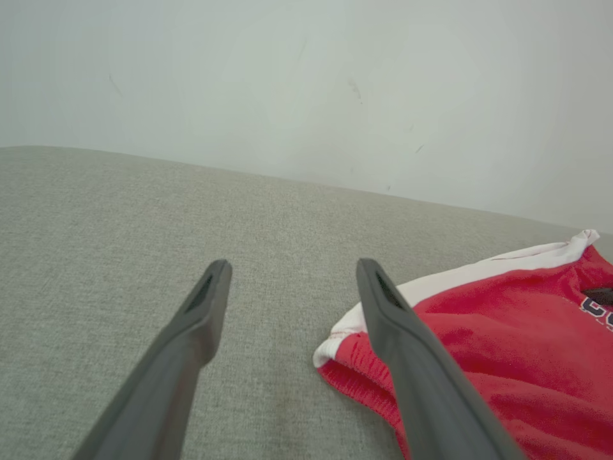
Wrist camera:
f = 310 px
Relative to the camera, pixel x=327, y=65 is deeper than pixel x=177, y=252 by 30.3 cm.
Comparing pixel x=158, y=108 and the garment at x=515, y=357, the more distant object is pixel x=158, y=108.
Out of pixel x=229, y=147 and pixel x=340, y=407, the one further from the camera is pixel x=229, y=147.
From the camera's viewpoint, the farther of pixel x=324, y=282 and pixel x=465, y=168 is pixel x=465, y=168.
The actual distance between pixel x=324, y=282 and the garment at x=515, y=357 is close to 11.2 cm.
